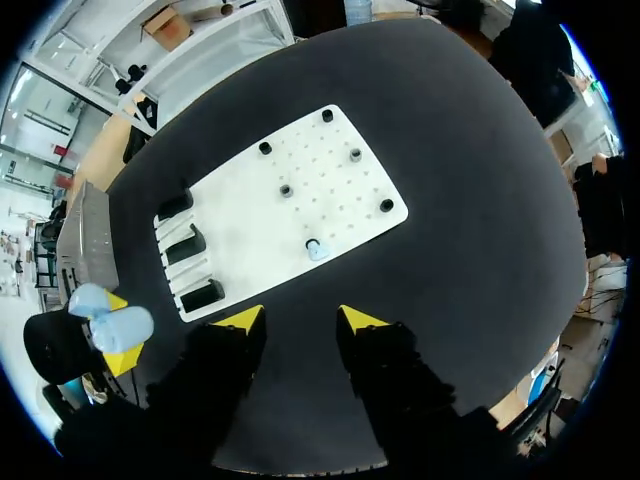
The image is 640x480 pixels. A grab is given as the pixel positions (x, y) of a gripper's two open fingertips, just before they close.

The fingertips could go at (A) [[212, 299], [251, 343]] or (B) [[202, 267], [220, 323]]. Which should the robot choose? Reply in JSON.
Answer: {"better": "B", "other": "finger_hits_object"}

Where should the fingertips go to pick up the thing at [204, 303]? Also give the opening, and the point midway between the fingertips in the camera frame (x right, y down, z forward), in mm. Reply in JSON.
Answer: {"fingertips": [[201, 278], [215, 313]], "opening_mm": 43, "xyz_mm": [-113, 71, 215]}

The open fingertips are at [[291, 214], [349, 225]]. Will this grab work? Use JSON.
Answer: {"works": false, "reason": "misses"}

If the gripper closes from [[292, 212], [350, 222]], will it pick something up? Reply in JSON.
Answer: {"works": false, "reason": "misses"}

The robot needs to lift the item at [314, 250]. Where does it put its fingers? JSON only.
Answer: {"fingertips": [[299, 258], [331, 241]]}

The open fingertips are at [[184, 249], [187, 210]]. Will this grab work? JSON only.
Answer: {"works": false, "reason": "finger_hits_object"}

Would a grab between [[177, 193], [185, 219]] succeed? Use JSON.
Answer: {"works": true}

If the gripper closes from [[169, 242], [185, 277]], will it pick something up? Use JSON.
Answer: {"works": true}

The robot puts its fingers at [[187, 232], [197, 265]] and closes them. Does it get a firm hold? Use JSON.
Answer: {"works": true}

